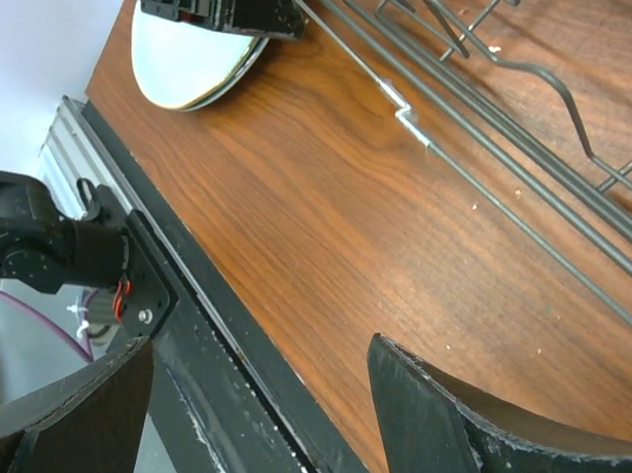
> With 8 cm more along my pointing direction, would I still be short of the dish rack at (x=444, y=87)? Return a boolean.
True
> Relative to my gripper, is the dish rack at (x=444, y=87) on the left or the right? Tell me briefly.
Horizontally, the dish rack at (x=444, y=87) is offset from the gripper to the right.
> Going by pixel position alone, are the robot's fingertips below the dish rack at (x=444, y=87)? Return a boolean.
True.
